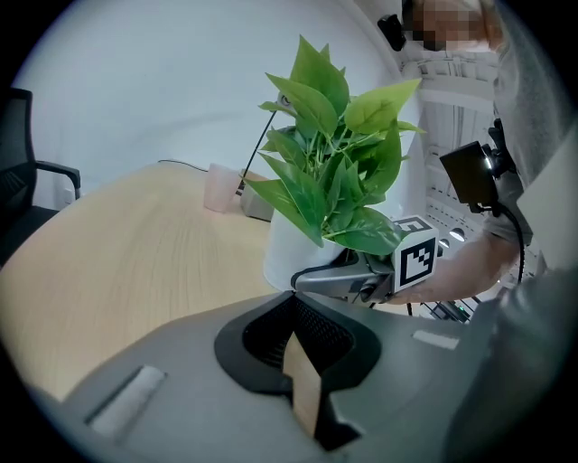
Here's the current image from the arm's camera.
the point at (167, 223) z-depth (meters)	0.18
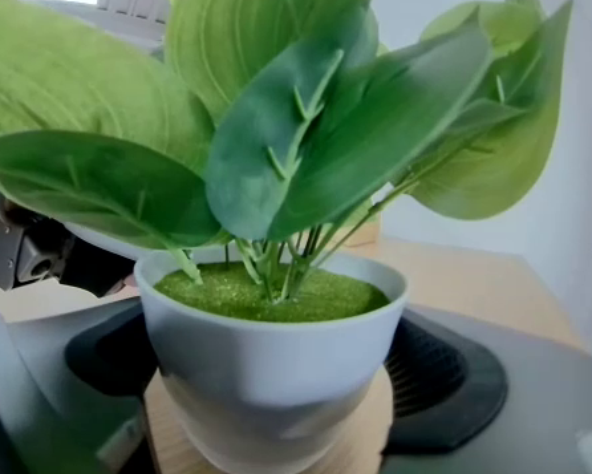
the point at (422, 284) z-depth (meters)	0.29
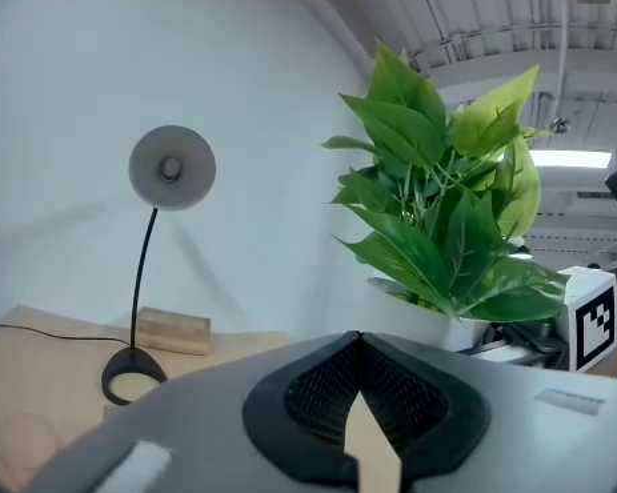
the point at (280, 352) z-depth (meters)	0.09
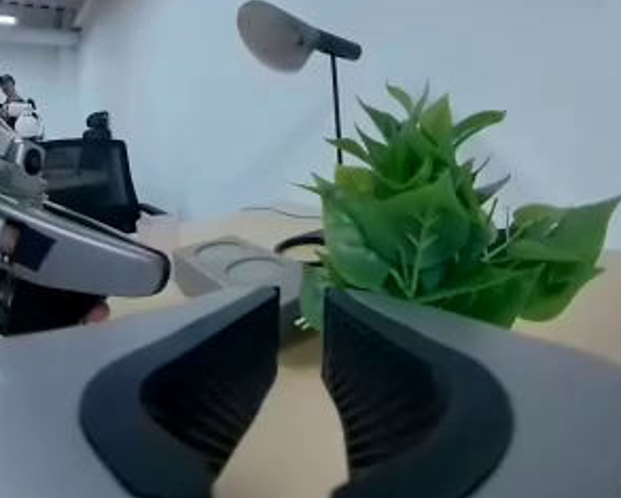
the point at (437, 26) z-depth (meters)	0.59
